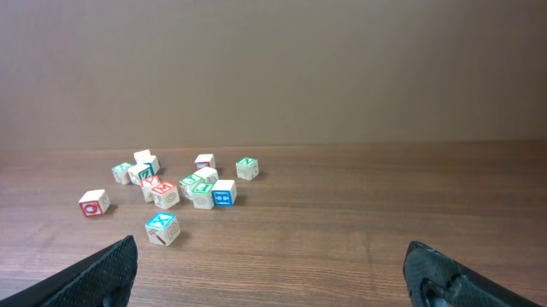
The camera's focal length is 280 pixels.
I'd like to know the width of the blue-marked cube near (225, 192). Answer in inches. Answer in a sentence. I'd estimate 1.5 in.
